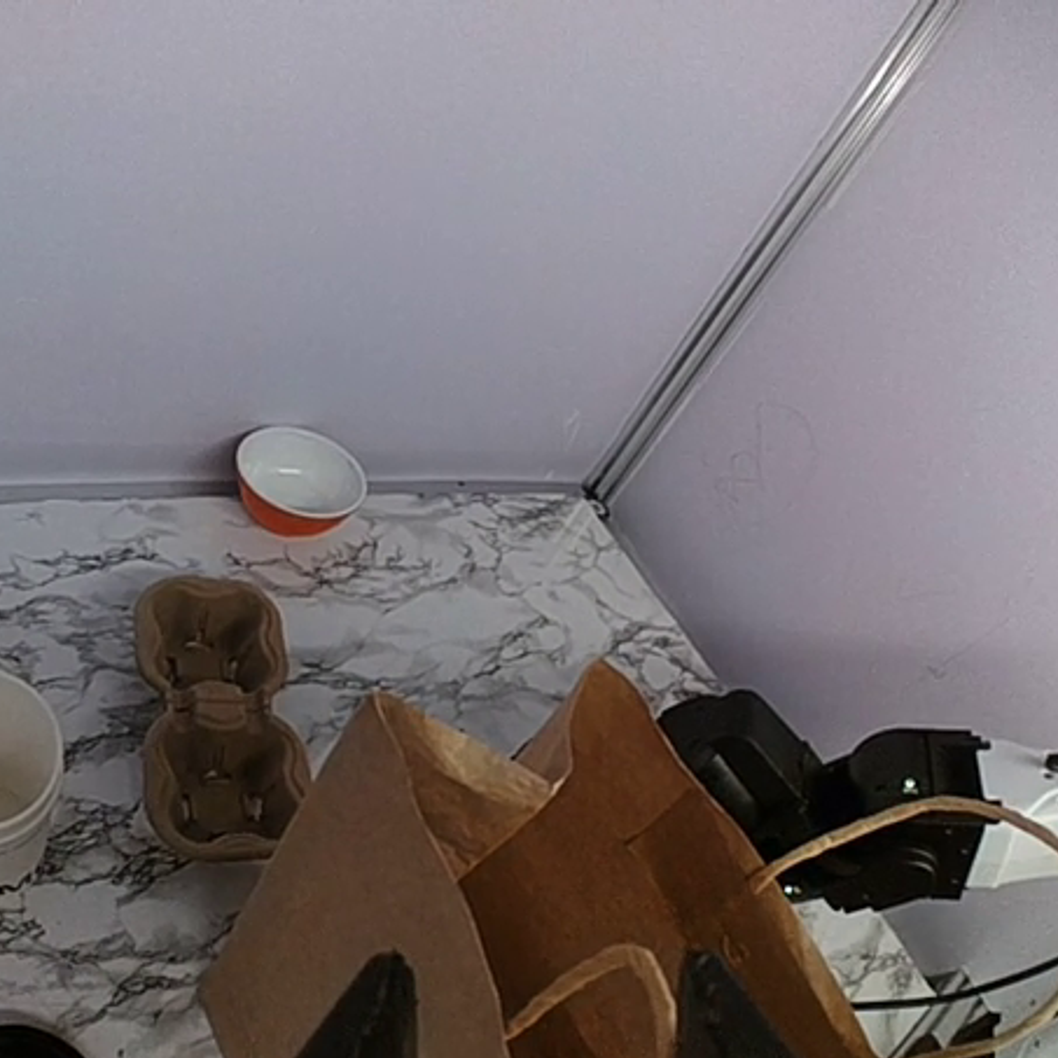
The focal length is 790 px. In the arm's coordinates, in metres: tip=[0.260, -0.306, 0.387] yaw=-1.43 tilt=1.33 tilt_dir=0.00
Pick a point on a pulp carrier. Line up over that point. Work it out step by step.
Pulp carrier: pixel (211, 725)
Going straight down, the gripper lands: below the image
Offset right in the image ≈ -0.051 m
Offset up in the image ≈ 0.252 m
Image right, in the arm's axes = (cos(yaw), sin(yaw)) = (cos(-1.43), sin(-1.43)) = (0.140, -0.990)
Image up, in the arm's axes = (-sin(yaw), cos(yaw)) = (0.990, 0.140)
Move = offset right × image right + offset up × image up = -0.051 × (0.140, -0.990) + 0.252 × (0.990, 0.140) = (0.242, 0.086) m
Goal = tip + move = (0.260, -0.306) + (0.242, 0.086) = (0.502, -0.220) m
Length of the move = √(0.242² + 0.086²) = 0.257 m
Lined up before the move (within 0.02 m)? 0.257 ≥ 0.02, so no
